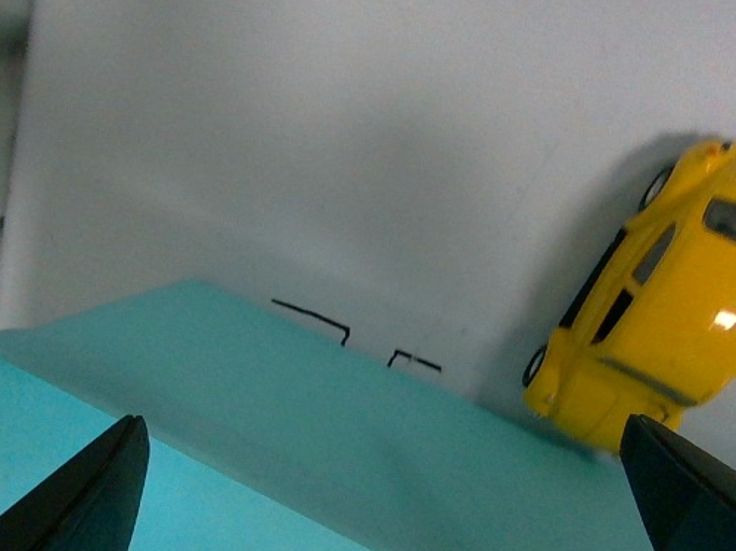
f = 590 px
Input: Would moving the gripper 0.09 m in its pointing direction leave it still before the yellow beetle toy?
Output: nope
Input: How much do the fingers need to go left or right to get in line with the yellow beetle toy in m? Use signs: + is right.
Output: +0.079
